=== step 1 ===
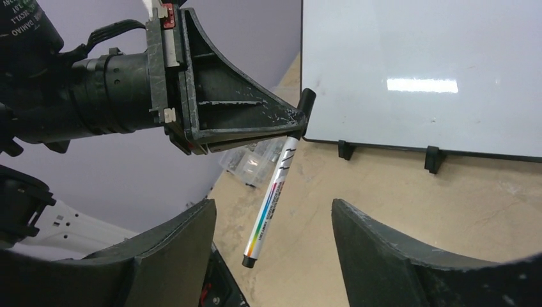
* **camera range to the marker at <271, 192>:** 20.3 cm
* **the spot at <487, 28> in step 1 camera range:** 29.8 cm
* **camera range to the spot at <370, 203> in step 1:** 41.8 cm
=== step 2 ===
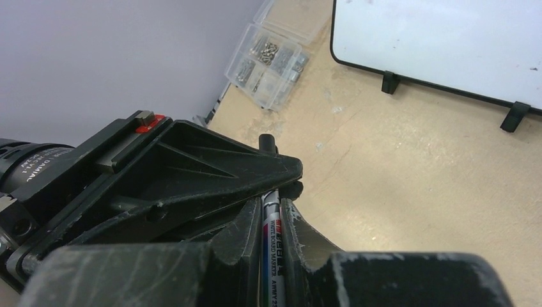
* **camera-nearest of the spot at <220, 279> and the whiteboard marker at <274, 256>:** the spot at <220, 279>
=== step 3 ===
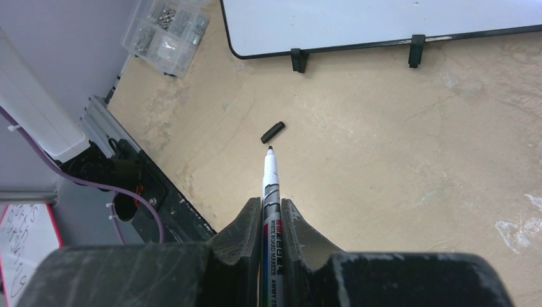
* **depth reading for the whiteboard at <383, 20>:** 31.5 cm
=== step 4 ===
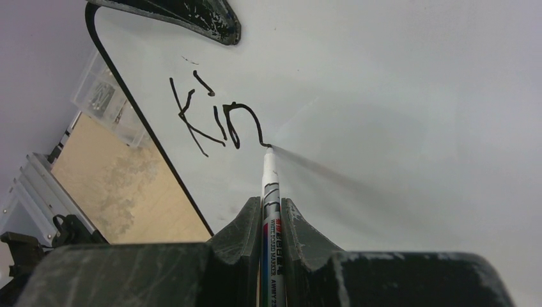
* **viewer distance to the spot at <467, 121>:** 14.3 cm
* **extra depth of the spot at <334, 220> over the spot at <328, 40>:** 8.6 cm
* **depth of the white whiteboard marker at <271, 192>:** 14.6 cm
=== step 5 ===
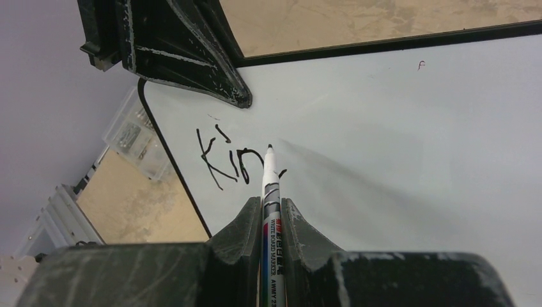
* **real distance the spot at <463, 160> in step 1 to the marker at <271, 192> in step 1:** 28.5 cm
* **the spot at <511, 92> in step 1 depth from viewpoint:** 28.6 cm
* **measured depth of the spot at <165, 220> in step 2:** 12.5 cm
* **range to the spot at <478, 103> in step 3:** 29.5 cm
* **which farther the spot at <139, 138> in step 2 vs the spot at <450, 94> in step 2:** the spot at <450, 94> in step 2
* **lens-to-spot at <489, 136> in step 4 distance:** 14.6 cm
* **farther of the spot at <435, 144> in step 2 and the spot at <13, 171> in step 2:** the spot at <435, 144> in step 2
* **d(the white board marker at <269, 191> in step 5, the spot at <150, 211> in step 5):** 44.2 cm
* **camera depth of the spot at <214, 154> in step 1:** 85.0 cm
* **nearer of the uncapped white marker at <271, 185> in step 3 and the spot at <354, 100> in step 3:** the uncapped white marker at <271, 185> in step 3
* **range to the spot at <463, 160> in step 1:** 35.0 cm
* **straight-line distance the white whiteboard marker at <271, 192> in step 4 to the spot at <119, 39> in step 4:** 13.6 cm
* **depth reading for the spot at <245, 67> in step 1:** 82.0 cm
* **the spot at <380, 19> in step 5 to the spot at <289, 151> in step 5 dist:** 34.6 cm
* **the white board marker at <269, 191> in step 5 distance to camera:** 14.9 cm
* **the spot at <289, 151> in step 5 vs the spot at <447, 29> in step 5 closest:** the spot at <289, 151> in step 5
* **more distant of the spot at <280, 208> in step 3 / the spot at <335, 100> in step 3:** the spot at <335, 100> in step 3
